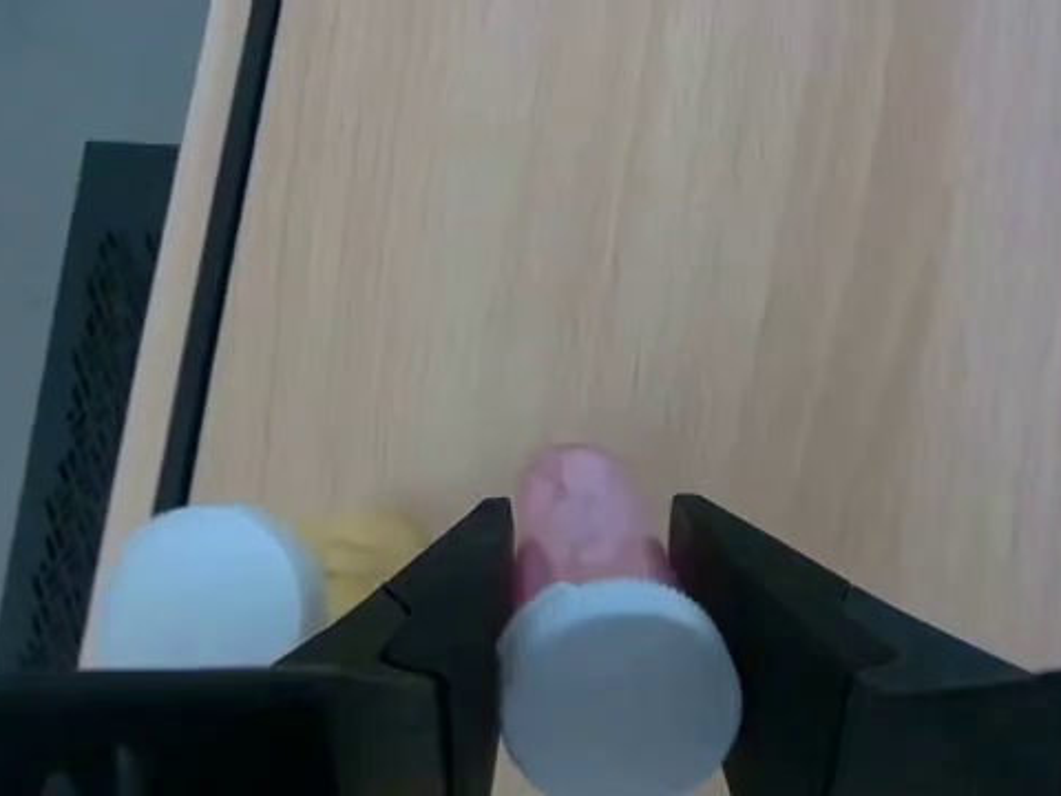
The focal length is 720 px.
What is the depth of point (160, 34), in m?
1.197
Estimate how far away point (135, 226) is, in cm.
52.0
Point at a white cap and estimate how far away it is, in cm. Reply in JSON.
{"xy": [622, 695], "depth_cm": 7.8}
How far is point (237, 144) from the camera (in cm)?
18.3
